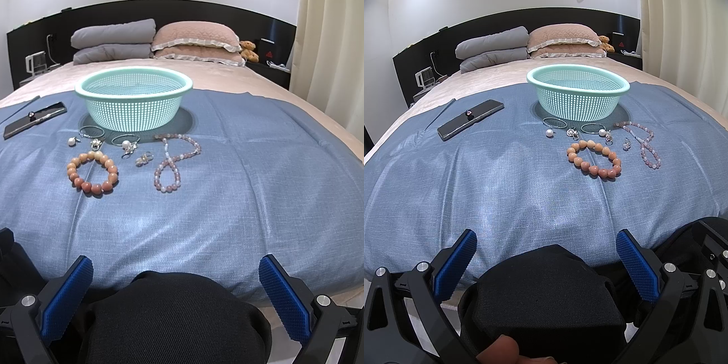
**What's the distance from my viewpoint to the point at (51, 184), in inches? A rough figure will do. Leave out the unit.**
8

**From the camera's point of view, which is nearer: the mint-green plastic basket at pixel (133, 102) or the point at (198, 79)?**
mint-green plastic basket at pixel (133, 102)

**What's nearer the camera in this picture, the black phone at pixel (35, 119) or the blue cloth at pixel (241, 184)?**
blue cloth

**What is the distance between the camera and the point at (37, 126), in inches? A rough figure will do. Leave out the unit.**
13

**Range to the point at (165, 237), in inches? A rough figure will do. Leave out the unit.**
7

